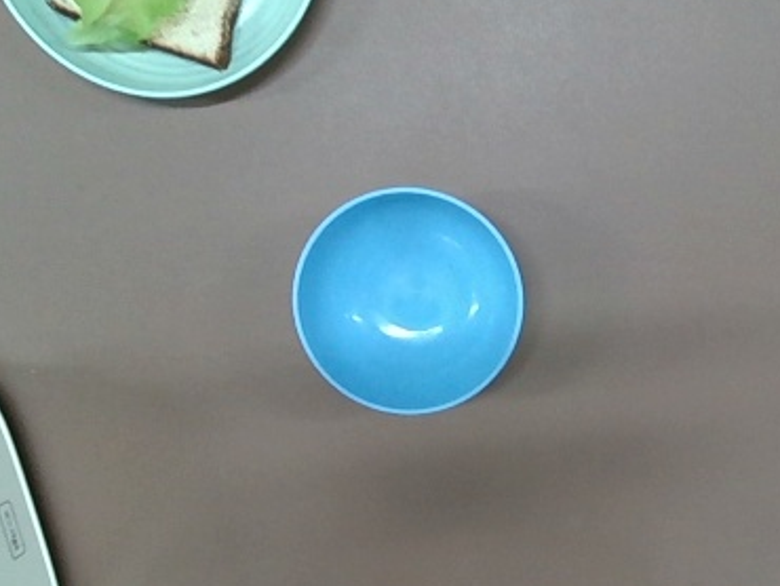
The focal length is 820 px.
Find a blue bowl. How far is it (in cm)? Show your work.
Position in the image: (407, 285)
Edge pixels: (294, 301), (523, 301)
Apparent span = 523 - 294 = 229 px
Real span ~ 13.5 cm
Depth = focal length * real span / apparent span = 820 * 13.5 / 229 = 48.3 cm
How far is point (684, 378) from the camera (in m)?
0.539
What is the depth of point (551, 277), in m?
0.525
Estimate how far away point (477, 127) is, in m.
0.505
